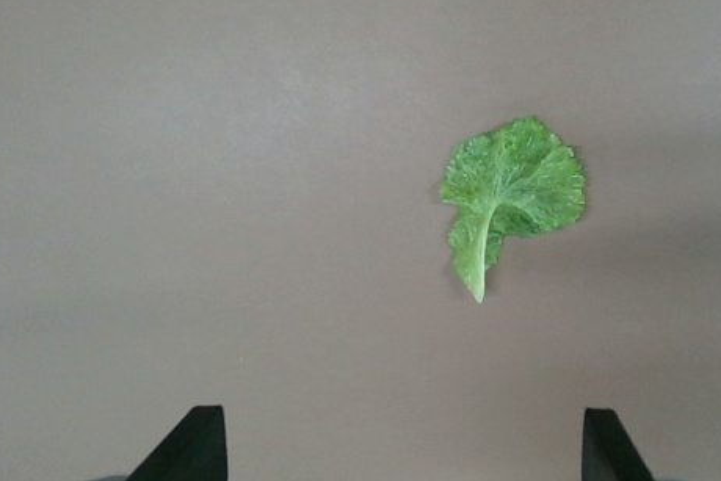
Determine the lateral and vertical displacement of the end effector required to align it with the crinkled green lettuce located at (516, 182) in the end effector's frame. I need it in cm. The sideways and vertical offset from the gripper's axis to the crinkled green lettuce located at (516, 182) is 7.8 cm right and 5.6 cm up.
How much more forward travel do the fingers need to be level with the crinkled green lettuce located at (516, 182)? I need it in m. The crinkled green lettuce located at (516, 182) is 0.404 m ahead.
